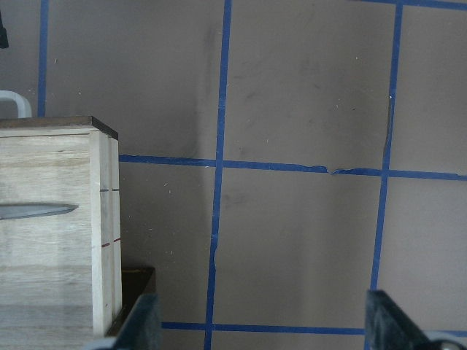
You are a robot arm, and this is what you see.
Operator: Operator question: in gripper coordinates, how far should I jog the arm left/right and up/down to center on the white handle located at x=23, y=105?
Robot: Left by 219 mm, up by 109 mm.
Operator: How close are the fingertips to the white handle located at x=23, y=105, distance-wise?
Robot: 303 mm.
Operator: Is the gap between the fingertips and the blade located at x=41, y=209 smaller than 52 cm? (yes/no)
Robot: Yes.
